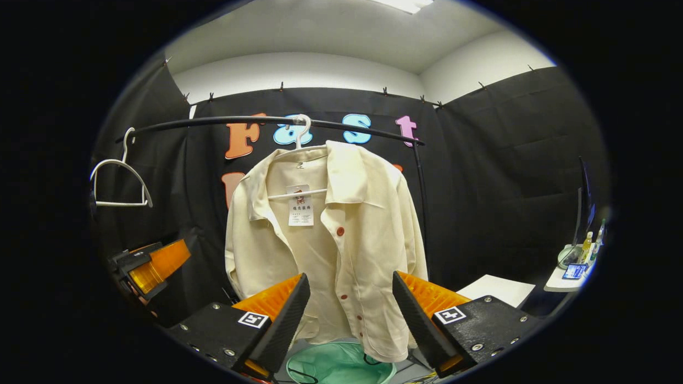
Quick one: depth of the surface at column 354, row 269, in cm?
33.2 centimeters
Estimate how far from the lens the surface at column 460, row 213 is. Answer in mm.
1254 millimeters
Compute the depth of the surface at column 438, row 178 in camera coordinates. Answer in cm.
126.8 centimeters
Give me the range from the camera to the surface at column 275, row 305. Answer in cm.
8.9 centimeters
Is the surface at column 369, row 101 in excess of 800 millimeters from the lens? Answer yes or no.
Yes
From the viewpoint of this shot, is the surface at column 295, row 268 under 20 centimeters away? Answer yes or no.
No
